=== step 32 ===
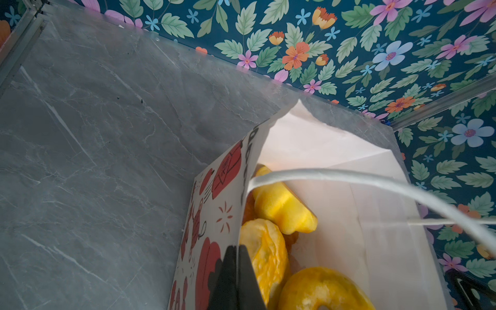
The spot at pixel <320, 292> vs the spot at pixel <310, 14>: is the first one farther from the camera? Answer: nope
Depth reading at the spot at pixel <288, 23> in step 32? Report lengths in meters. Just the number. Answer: 0.417
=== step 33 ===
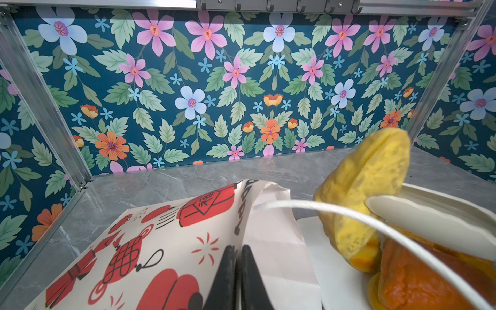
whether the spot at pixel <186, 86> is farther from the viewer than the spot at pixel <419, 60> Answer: nope
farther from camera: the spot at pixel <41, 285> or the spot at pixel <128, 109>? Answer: spot at pixel <128, 109>
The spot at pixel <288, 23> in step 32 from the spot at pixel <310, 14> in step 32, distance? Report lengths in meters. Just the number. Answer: 0.049
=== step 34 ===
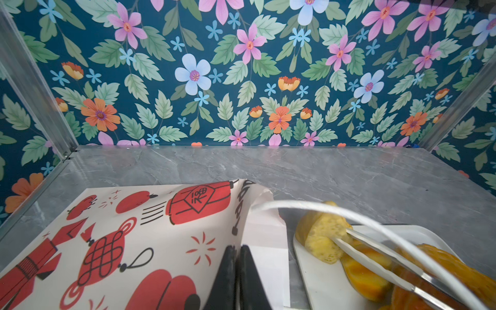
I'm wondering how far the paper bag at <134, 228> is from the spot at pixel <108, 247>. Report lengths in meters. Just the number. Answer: 0.025
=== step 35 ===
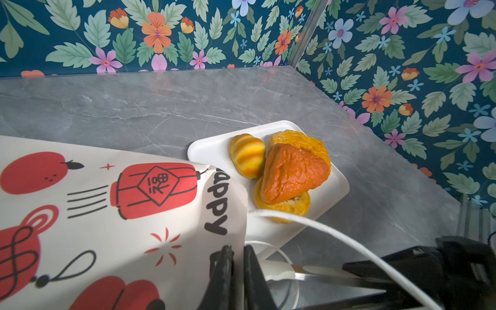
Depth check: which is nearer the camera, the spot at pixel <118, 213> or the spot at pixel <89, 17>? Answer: spot at pixel <118, 213>
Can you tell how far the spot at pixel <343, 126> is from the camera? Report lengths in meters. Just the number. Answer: 0.565
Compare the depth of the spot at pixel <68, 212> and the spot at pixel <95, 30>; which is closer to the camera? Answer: spot at pixel <68, 212>
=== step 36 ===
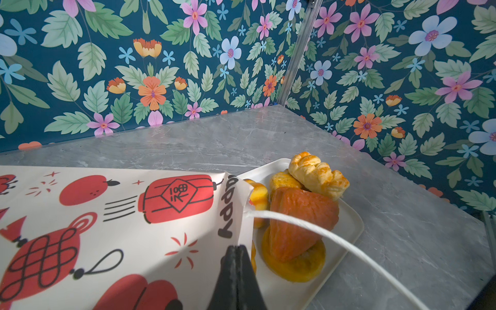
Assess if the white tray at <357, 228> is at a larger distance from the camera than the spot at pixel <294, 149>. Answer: nope
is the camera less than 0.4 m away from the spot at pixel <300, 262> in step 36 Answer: yep
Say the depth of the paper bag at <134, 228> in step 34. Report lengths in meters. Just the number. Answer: 0.157
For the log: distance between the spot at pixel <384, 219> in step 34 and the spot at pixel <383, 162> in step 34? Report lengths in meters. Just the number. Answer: 0.237
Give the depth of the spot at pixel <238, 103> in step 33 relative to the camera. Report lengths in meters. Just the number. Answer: 0.526
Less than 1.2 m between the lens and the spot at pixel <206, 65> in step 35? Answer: yep
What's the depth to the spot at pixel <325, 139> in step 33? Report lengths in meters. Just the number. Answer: 0.647
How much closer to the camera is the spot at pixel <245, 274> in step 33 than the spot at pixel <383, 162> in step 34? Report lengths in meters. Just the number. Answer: 0.466
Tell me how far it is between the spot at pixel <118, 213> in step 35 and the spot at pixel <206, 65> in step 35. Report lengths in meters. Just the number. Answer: 0.537
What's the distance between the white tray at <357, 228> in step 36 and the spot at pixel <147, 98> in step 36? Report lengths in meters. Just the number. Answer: 0.563
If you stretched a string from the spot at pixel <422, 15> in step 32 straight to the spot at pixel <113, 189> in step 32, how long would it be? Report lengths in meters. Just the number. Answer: 0.734
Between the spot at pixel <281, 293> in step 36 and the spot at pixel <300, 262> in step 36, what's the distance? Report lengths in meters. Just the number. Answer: 0.048
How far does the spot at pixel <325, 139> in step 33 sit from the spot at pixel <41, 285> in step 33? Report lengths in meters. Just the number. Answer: 0.786
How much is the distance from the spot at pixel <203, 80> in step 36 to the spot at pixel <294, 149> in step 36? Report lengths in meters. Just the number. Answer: 0.345
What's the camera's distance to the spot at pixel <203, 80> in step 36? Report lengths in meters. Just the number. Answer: 0.537
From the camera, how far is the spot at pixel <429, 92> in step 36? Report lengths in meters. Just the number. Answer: 0.504
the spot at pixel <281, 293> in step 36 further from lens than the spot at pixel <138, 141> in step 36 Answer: nope
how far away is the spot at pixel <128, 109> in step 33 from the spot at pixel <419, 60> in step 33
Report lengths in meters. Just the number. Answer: 0.922
